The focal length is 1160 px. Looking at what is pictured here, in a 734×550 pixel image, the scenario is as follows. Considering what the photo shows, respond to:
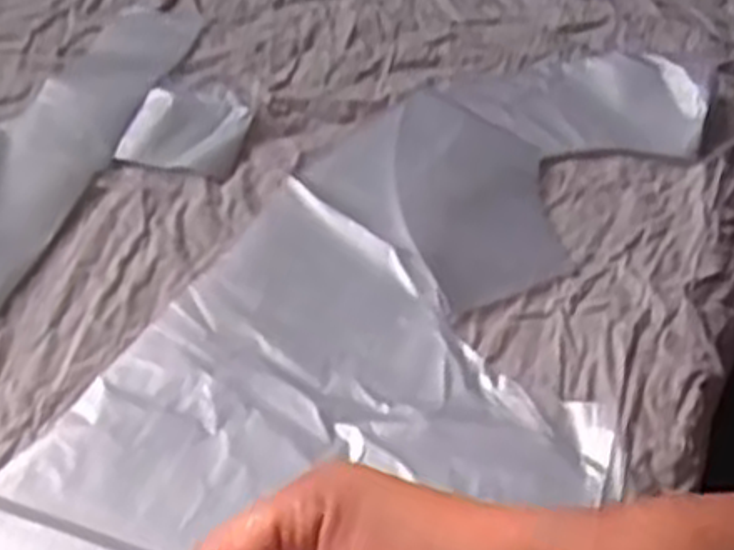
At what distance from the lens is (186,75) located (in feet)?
2.000

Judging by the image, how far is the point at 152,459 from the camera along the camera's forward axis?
44.2cm

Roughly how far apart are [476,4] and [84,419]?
359 millimetres

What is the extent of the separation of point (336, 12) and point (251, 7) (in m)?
0.049

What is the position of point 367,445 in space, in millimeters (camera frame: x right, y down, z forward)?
(1, 66, 447)

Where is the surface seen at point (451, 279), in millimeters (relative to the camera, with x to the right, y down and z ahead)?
(38, 2, 514)

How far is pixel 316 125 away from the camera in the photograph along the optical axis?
59.1cm

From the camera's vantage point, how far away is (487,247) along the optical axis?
529 mm

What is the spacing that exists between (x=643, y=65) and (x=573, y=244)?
13.8cm

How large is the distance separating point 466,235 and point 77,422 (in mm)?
190

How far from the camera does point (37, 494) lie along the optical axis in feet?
1.398

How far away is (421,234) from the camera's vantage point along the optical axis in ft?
1.726

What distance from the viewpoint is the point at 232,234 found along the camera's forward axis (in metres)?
0.535

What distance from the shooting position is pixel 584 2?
2.234ft

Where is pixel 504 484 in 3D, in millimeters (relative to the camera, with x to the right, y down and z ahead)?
(52, 78, 432)

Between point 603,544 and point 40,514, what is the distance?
21.2 cm

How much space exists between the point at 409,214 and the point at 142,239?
0.396ft

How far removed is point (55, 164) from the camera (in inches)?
21.81
